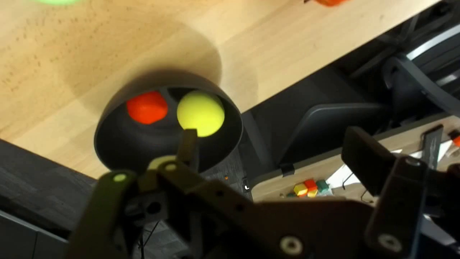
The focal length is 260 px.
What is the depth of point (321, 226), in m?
0.081
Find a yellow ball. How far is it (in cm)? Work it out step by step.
Location: (200, 107)
Opposite edges: (178, 106), (223, 121)
Span in the image = sqrt((223 - 178)^2 + (121 - 106)^2) = 47 px
True span ≈ 5.7 cm
Distance = focal length * true span / span in the image = 260 * 5.7 / 47 = 31.5 cm
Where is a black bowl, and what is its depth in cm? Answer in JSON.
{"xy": [131, 142], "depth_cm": 34.9}
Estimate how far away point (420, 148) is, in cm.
115.4
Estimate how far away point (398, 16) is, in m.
0.348
